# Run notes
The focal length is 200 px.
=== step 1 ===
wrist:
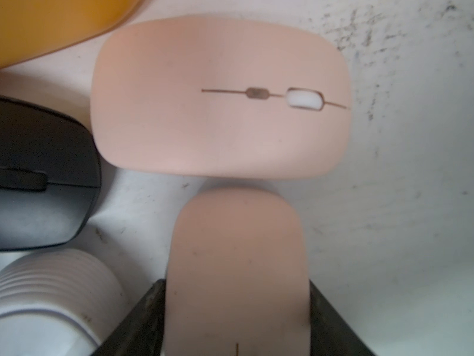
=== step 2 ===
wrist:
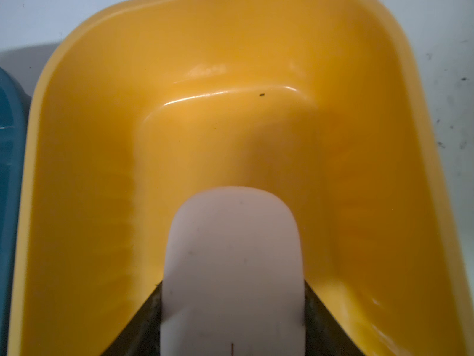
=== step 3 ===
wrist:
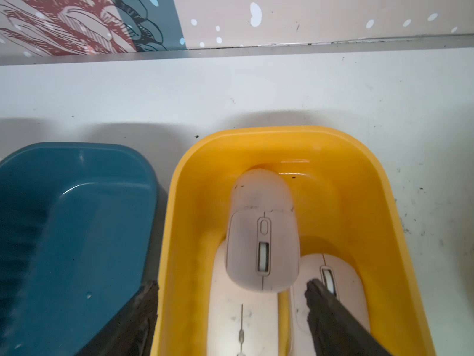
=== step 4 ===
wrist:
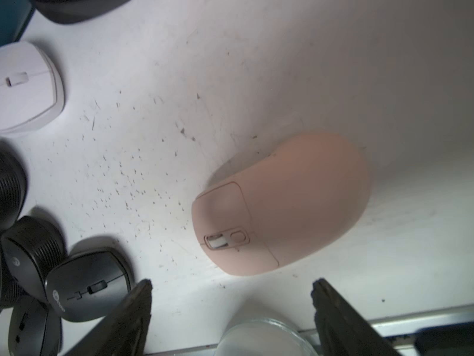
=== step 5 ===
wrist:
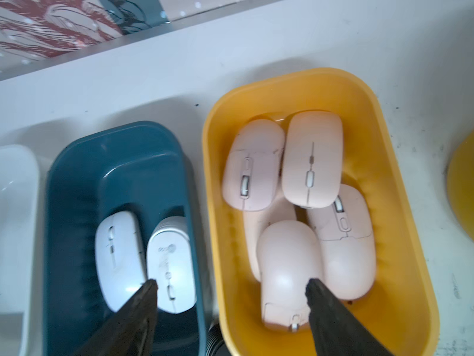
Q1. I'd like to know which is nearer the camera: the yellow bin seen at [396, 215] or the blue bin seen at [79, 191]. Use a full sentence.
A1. Between the yellow bin seen at [396, 215] and the blue bin seen at [79, 191], the one that comes first in depth is the yellow bin.

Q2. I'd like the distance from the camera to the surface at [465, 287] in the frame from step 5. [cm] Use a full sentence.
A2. The surface at [465, 287] in the frame from step 5 appears at a camera distance of 20.2 centimeters.

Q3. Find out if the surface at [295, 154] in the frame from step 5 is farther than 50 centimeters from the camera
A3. No.

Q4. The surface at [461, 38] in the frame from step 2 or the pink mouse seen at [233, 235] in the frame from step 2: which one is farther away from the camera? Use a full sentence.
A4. Of the surface at [461, 38] in the frame from step 2 and the pink mouse seen at [233, 235] in the frame from step 2, the camera is farther from the surface at [461, 38] in the frame from step 2.

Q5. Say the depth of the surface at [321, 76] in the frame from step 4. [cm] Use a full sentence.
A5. The surface at [321, 76] in the frame from step 4 appears at a camera distance of 11.3 centimeters.

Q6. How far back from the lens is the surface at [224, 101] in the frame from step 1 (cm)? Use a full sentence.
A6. The photo places the surface at [224, 101] in the frame from step 1 at a depth of 7.1 centimeters.

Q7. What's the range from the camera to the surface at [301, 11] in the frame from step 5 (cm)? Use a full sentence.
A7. The surface at [301, 11] in the frame from step 5 is at a depth of 27.9 centimeters.

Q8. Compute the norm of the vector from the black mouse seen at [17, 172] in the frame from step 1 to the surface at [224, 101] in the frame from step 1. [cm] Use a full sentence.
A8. The Euclidean distance from the black mouse seen at [17, 172] in the frame from step 1 to the surface at [224, 101] in the frame from step 1 measures 8.1 centimeters.

